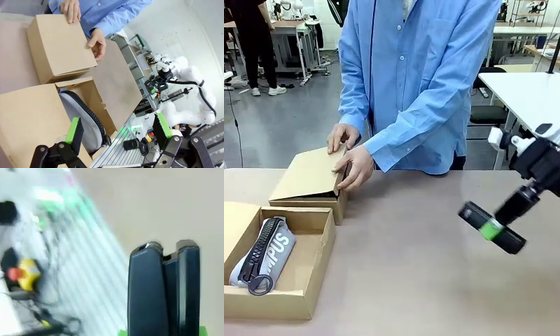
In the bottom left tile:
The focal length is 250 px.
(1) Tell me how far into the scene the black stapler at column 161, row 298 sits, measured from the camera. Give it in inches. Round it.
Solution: 4 inches
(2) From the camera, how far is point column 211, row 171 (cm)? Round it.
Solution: 31 centimeters
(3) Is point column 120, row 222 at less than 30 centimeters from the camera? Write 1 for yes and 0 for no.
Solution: 0
